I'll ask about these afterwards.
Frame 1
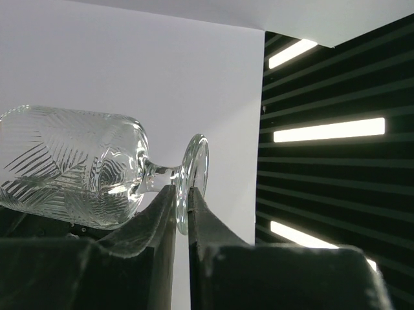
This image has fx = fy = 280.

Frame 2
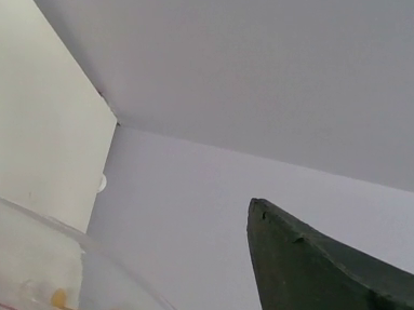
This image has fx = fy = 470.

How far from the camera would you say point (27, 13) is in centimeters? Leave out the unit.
39.9
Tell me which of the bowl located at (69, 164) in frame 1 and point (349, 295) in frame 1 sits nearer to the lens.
point (349, 295) in frame 1
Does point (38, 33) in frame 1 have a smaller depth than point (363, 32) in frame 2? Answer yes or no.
no
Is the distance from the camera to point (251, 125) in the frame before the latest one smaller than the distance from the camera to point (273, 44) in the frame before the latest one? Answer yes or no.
yes
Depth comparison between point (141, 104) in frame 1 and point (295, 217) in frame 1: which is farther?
point (295, 217) in frame 1
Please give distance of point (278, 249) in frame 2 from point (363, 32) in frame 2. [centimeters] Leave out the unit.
29.8
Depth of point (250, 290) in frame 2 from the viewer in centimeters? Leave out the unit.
82.8
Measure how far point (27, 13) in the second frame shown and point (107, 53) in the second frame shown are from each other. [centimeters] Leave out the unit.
13.5
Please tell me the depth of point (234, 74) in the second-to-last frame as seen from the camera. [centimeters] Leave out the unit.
88.1
